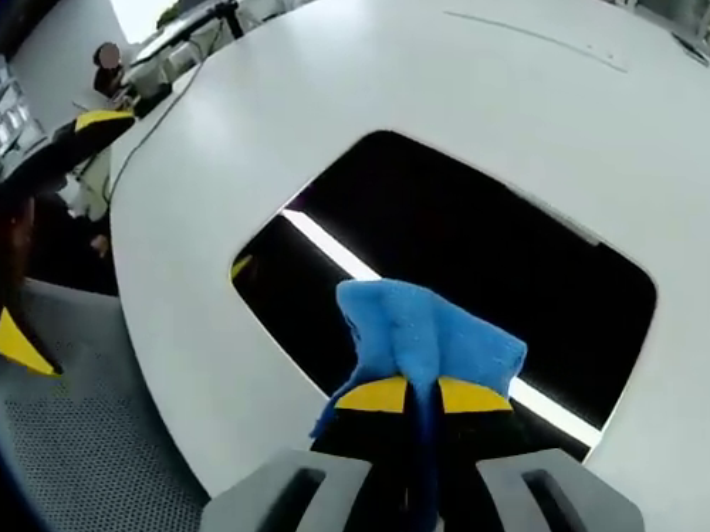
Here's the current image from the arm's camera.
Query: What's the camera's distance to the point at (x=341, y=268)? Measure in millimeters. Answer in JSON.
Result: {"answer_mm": 170}
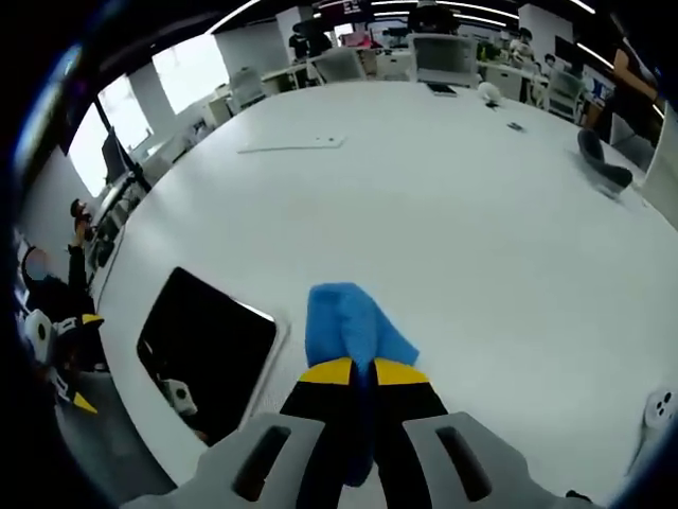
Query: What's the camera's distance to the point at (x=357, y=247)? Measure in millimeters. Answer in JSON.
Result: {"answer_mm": 231}
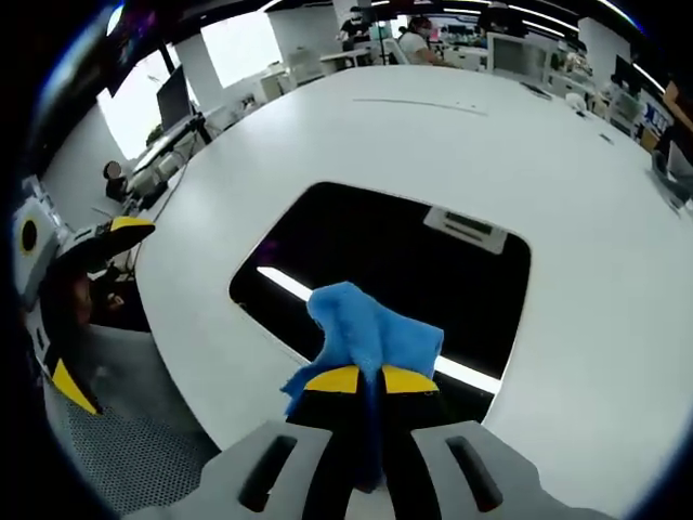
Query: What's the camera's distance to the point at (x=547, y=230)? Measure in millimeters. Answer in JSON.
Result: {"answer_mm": 160}
